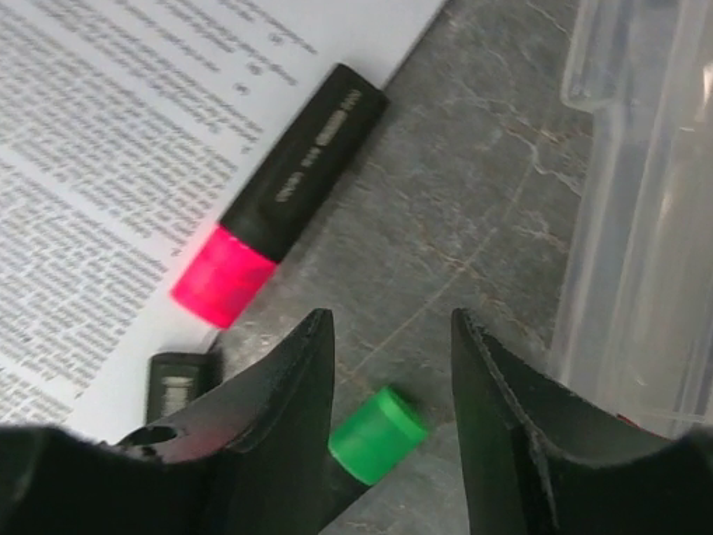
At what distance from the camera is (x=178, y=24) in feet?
0.716

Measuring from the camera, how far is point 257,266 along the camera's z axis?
0.223 m

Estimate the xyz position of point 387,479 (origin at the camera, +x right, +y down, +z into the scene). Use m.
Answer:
(0.013, 0.090, 0.259)

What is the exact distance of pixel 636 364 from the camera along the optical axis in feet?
0.811

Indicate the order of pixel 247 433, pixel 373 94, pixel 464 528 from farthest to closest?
pixel 464 528 > pixel 373 94 > pixel 247 433

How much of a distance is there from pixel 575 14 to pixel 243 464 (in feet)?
0.722

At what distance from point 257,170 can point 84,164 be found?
64 millimetres

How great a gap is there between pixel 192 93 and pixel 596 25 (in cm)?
15.4

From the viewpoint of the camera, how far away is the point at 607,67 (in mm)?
227

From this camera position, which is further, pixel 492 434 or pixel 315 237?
pixel 315 237

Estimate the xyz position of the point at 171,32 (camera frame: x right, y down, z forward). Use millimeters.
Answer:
(-66, -84, 219)

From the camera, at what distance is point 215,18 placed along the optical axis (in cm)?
21.8

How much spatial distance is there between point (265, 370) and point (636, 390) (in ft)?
0.658

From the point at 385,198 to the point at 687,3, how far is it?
0.454ft

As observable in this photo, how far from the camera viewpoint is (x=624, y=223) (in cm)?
23.7

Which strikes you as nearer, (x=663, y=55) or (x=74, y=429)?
(x=663, y=55)

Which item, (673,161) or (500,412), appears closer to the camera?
(500,412)

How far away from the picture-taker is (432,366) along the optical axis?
24.9 cm

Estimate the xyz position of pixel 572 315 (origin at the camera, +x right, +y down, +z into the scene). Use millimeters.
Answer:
(89, 20, 244)

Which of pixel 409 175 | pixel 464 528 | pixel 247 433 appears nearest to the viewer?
pixel 247 433

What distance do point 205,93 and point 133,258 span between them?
0.068 metres

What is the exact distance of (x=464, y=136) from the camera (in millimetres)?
232

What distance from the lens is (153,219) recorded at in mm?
233
